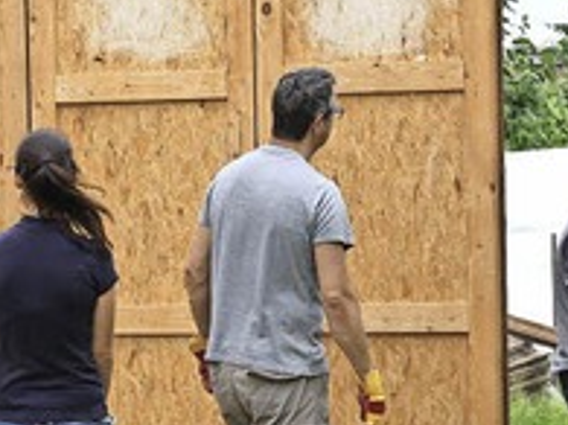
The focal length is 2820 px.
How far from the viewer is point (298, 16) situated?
426 inches

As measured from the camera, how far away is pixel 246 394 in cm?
895

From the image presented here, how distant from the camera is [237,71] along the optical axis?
429 inches

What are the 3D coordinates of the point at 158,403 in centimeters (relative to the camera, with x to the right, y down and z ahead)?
(-49, 75, 1109)

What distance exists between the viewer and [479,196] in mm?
10543

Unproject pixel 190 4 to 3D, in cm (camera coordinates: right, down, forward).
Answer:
(-36, -81, 1098)

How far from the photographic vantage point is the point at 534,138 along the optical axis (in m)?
29.5

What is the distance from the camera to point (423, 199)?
34.9ft

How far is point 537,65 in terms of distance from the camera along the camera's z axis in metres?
31.9

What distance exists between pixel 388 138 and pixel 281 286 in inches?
73.9

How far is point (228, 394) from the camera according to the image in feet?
29.6

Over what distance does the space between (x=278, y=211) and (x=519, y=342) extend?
32.6 ft

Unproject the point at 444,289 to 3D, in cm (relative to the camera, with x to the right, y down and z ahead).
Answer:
(60, 29, 1063)

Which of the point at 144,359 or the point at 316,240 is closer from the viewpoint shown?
the point at 316,240

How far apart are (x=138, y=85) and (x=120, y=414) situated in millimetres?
1307

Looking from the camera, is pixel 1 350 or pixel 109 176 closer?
pixel 1 350

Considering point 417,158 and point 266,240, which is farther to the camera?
point 417,158

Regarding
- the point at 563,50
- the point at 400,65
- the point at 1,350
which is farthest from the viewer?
the point at 563,50

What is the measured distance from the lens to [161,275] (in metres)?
11.1

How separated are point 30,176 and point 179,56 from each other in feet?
10.2

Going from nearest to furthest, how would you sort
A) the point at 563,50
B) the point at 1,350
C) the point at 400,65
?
the point at 1,350
the point at 400,65
the point at 563,50

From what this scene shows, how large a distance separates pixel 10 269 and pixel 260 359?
120cm

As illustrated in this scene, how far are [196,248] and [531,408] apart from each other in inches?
354
